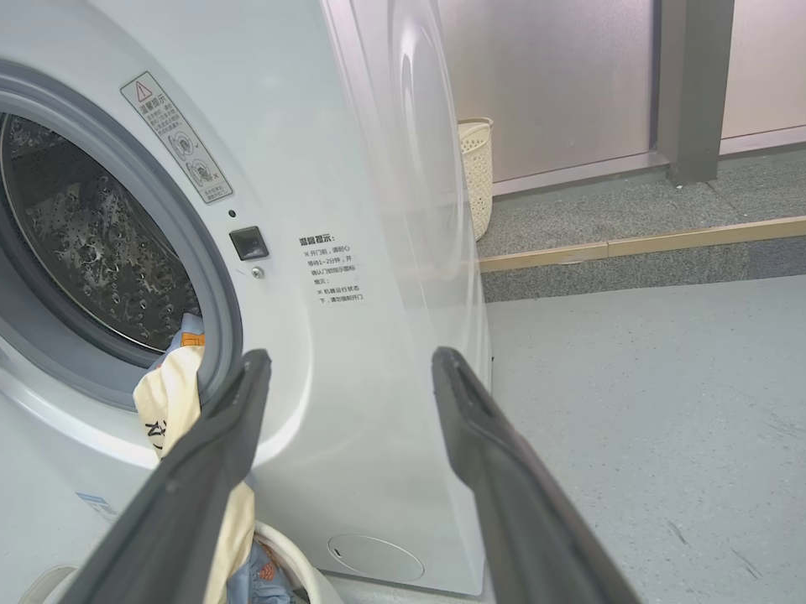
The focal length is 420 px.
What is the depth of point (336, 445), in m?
0.356
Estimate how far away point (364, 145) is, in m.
0.216
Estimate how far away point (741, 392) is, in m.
0.606
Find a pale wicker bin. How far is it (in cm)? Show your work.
Location: (476, 167)
Opposite edges: (475, 118), (476, 240)
Span in the image = √((476 − 475)² + (240 − 118)²) = 122 px
Actual span ≈ 26.7 cm
Distance from the camera = focal length × actual span ÷ span in the image = 420 × 26.7 ÷ 122 = 91.9 cm
